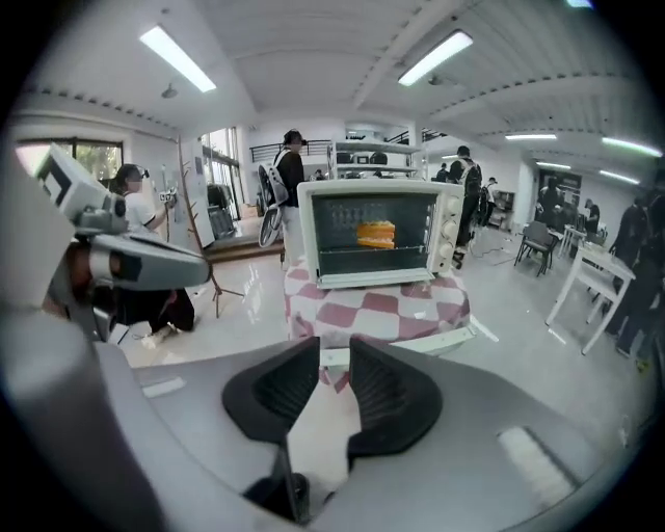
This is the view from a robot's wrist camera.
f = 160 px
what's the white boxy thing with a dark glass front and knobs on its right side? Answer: it's a toaster oven.
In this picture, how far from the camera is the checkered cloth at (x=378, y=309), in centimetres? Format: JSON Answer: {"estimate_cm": 34.2}
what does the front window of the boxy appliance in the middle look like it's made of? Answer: glass
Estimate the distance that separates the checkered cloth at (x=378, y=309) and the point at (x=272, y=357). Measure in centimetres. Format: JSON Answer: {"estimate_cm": 31.3}
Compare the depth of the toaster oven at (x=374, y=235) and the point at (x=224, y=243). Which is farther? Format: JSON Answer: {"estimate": "point at (x=224, y=243)"}
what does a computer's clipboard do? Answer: it temporarily holds stuff you've copied or cut so you can paste it somewhere else.
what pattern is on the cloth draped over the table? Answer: pink and white checks
